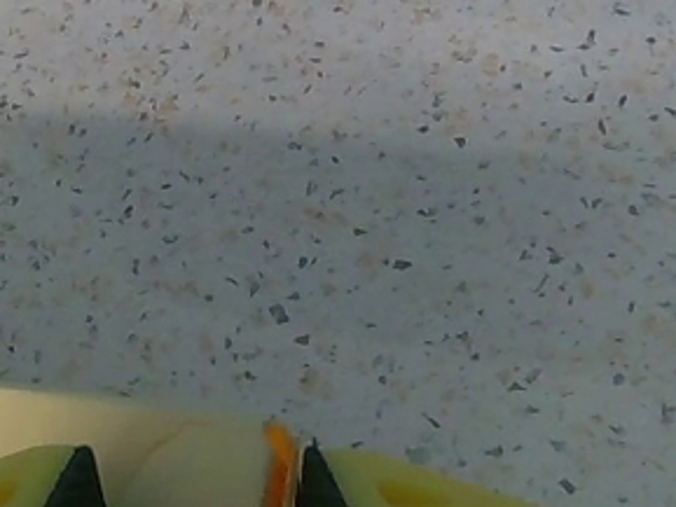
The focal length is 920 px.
Q1. distance from camera to the point at [171, 181], in millimeters? Tell me briefly.
A1. Estimated at 215 mm.

Q2. Looking at this photo, what's the depth of the point at [539, 293], in millimeters? Answer in a sentence.
A2. I'd estimate 197 mm.

Q3. So which is further, the point at [78, 99] or the point at [609, 503]? Tell me briefly.
A3. Farther: the point at [78, 99]

Q4. What's the distance to the point at [438, 468] from the camera position, in millimeters? Tell me briefly.
A4. Approximately 189 mm.

Q5. Tell me how far into the scene the point at [539, 295] sits, measured from the camera. Give it in millimeters. Answer in a sentence.
A5. Its depth is about 197 mm.

Q6. dist the point at [539, 295] to the point at [171, 181], in millimeters? Tell me briefly.
A6. Just about 85 mm.

Q7. I want to know how far the point at [45, 64] is from the camera. Give it in millimeters. Answer in a sentence.
A7. It's 230 mm away.

Q8. How far do you reckon the point at [438, 468] is from the point at [78, 99], in millimeters? Tell me briefly.
A8. Straight line: 123 mm.

